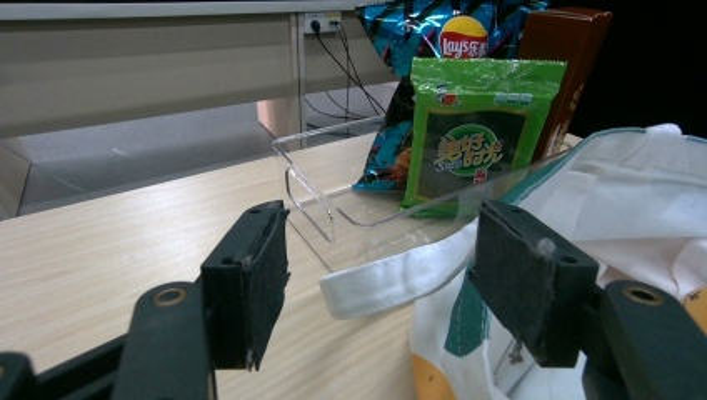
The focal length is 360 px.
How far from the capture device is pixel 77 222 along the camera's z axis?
34.9 centimetres

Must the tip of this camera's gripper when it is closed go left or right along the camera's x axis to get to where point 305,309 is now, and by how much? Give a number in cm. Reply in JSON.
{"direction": "left", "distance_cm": 4.6}

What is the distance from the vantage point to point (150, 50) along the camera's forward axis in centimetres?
127.4

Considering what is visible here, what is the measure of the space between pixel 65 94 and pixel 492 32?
141.4cm

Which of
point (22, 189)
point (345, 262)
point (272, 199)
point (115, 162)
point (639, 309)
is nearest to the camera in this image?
point (639, 309)

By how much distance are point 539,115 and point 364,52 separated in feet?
5.069

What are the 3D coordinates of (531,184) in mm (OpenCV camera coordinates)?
(87, -8, 176)

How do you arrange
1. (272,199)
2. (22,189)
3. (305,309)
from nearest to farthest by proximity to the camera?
1. (305,309)
2. (272,199)
3. (22,189)

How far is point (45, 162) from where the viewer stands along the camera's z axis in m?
1.697

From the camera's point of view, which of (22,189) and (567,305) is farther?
(22,189)

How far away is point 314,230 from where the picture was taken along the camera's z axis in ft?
1.161

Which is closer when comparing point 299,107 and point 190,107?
point 190,107

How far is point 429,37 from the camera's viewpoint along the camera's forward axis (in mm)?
308

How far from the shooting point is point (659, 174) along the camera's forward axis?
253mm

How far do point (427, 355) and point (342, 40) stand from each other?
5.334 ft

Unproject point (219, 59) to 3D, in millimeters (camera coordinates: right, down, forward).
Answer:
(-523, -554, 1411)

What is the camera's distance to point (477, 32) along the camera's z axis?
0.322 meters

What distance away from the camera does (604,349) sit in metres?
0.064

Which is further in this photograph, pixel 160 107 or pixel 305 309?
pixel 160 107

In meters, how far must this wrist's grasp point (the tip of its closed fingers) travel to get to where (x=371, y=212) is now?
0.272

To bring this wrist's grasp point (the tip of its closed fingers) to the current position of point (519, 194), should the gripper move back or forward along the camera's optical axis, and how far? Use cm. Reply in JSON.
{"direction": "forward", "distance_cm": 5.6}

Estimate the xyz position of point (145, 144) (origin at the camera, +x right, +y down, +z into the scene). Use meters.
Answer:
(-1.093, -0.298, 1.901)

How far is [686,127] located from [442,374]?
1137mm

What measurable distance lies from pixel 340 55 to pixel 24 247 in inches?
59.85

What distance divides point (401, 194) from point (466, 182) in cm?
9.1

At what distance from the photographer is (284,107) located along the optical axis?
5.932 feet

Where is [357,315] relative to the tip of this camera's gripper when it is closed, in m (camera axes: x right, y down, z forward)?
(-0.007, 0.052, 0.073)
